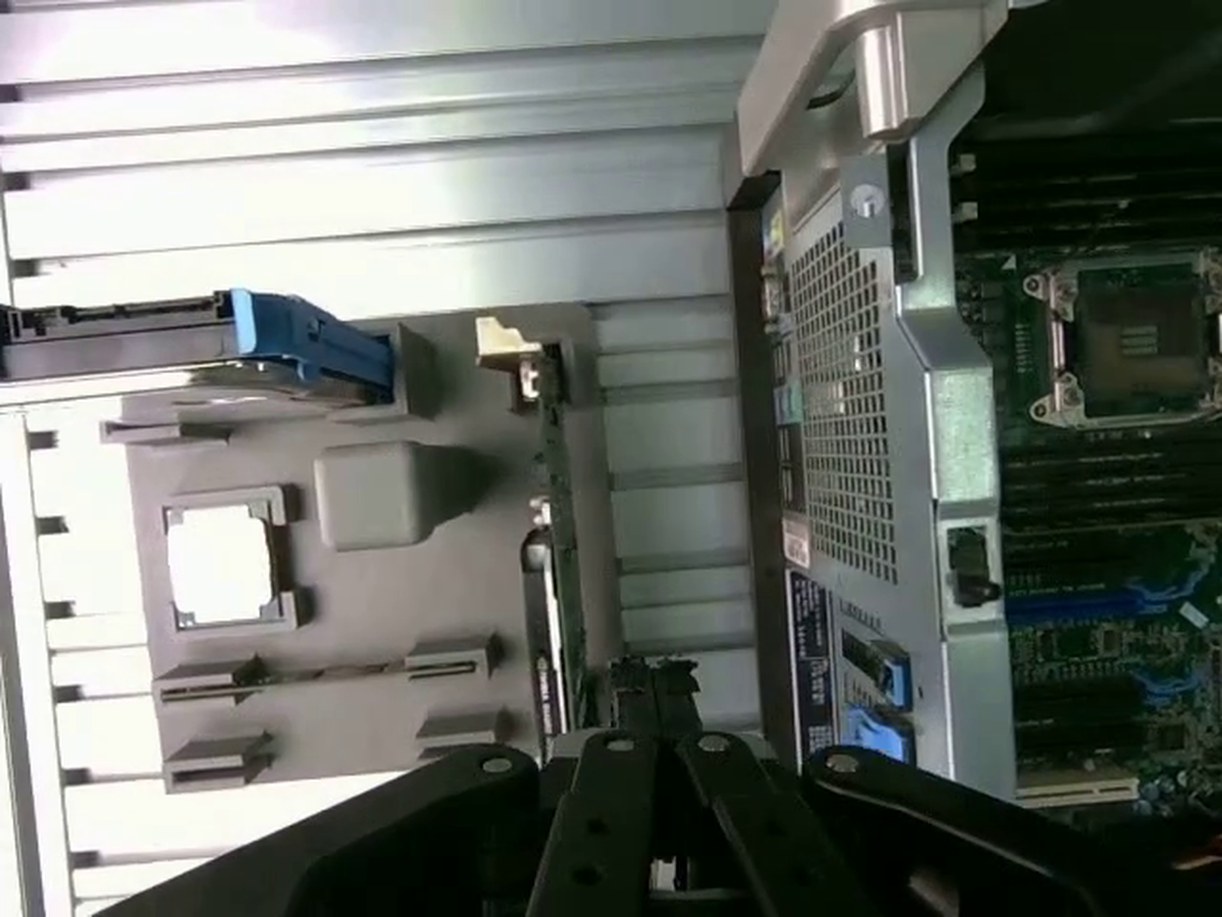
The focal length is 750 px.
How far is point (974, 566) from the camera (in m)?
0.185
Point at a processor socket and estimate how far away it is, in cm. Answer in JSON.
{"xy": [1135, 325], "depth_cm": 33.2}
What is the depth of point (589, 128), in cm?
34.4
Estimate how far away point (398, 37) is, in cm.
34.3
